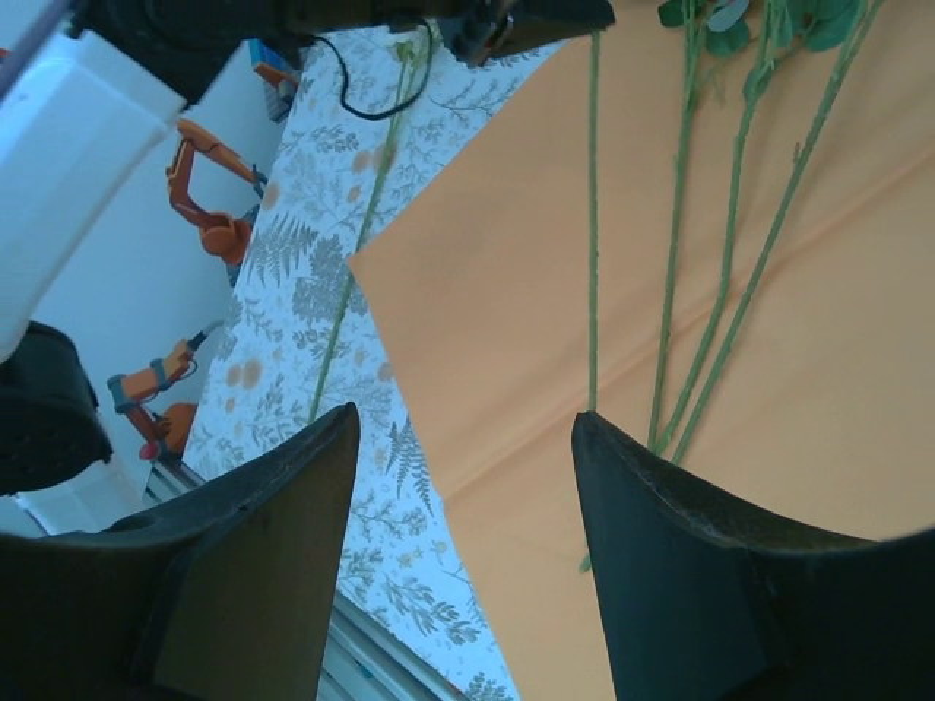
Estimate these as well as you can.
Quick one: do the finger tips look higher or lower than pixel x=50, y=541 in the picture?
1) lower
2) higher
2) higher
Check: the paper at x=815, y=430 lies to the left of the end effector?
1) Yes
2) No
2) No
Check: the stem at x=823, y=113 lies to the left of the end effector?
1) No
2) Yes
1) No
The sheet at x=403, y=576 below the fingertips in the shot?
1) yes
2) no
1) yes
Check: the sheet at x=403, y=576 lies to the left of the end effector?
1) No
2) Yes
2) Yes
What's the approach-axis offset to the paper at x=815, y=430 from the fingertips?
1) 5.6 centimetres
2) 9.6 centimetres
2) 9.6 centimetres
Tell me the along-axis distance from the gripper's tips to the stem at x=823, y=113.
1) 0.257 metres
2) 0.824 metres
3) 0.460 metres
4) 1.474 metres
1) 0.257 metres
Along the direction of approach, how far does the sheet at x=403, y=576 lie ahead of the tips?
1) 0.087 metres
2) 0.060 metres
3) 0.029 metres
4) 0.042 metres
1) 0.087 metres
